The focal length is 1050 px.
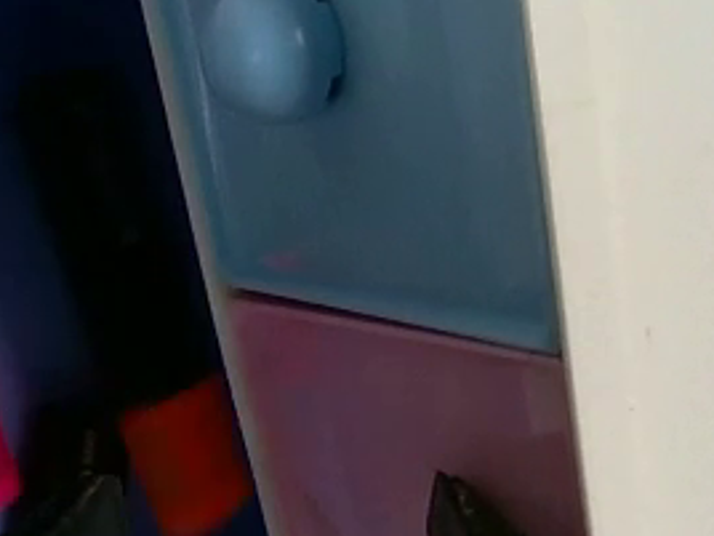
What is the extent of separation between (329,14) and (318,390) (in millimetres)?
58

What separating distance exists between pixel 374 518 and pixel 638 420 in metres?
0.05

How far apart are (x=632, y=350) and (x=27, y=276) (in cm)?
15.5

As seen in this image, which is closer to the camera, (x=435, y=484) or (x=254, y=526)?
(x=435, y=484)

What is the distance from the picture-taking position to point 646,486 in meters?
0.13

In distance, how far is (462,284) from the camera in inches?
5.12

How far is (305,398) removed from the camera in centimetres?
16.6

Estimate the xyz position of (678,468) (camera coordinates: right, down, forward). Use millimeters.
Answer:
(42, 26, 136)

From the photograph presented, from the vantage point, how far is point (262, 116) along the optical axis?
138 mm

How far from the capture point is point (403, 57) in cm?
12.7

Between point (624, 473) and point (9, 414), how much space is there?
0.514 feet

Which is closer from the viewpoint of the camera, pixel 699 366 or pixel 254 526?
pixel 699 366

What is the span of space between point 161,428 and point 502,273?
13.2cm

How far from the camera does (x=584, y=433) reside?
4.83 inches

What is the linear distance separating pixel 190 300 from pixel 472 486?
0.383 feet

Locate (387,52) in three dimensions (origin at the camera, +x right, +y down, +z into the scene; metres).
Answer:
(0.004, -0.025, 0.128)

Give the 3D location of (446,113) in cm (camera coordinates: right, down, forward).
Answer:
(1.0, -1.8, 12.4)

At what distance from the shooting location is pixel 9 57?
231 mm

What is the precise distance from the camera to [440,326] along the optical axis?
0.14 metres

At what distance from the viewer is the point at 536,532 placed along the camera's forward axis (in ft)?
0.43
